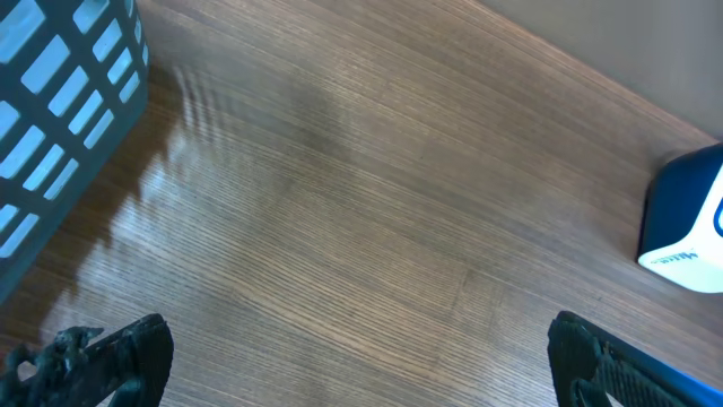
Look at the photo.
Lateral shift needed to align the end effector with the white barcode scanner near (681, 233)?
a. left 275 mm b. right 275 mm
b. right 275 mm
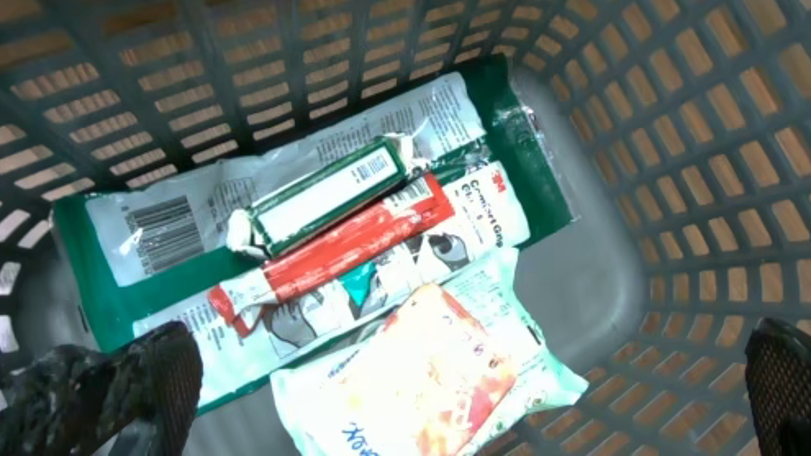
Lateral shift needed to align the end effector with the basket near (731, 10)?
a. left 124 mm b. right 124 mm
b. right 124 mm
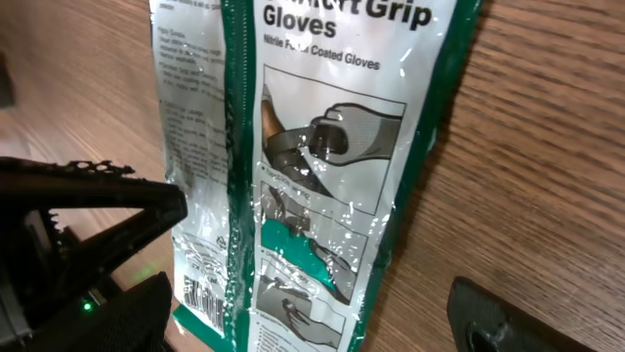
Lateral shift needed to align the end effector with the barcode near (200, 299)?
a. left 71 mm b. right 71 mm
a. left 71 mm
